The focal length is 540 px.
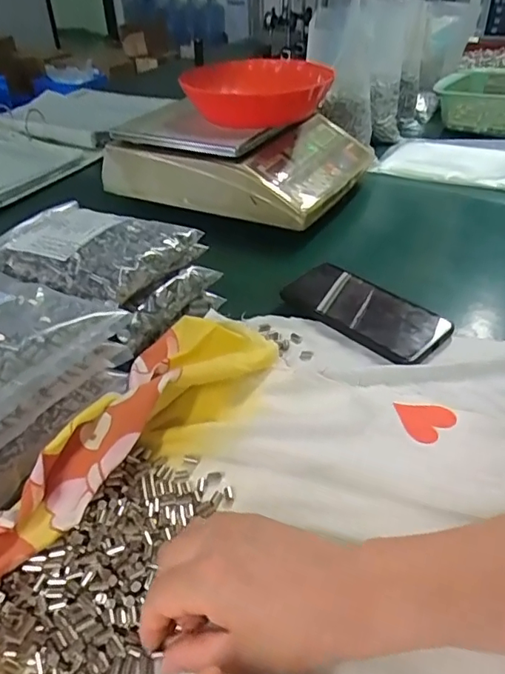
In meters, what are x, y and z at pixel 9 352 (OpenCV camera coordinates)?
(-0.158, 0.010, 0.347)

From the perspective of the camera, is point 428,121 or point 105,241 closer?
point 105,241

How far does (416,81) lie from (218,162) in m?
0.56

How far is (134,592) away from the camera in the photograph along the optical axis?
1.024ft

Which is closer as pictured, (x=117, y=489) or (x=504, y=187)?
(x=117, y=489)

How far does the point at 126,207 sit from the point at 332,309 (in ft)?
1.62

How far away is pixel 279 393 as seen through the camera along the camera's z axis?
17.59 inches

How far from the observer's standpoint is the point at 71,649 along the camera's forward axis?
289 mm

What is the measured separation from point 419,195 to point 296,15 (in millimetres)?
907

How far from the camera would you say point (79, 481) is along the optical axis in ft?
1.18

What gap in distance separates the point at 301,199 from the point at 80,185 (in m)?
0.42

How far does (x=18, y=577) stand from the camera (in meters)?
0.32

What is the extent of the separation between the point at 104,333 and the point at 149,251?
111 mm

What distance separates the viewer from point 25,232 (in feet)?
1.61

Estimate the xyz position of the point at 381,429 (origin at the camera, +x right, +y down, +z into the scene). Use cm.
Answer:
(10.0, 7.1, 41.4)

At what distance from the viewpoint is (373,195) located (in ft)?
2.80

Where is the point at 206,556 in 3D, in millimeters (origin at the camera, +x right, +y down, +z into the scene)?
(-23, 109, 266)

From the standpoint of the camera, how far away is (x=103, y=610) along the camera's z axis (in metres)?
0.30

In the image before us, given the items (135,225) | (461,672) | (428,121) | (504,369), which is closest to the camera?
(461,672)

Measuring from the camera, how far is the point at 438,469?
38.3 centimetres

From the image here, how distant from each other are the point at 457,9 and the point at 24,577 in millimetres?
1127

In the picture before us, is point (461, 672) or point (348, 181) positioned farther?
point (348, 181)

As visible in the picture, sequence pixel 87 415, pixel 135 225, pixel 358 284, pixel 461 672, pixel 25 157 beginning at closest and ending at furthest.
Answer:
pixel 461 672 < pixel 87 415 < pixel 135 225 < pixel 358 284 < pixel 25 157
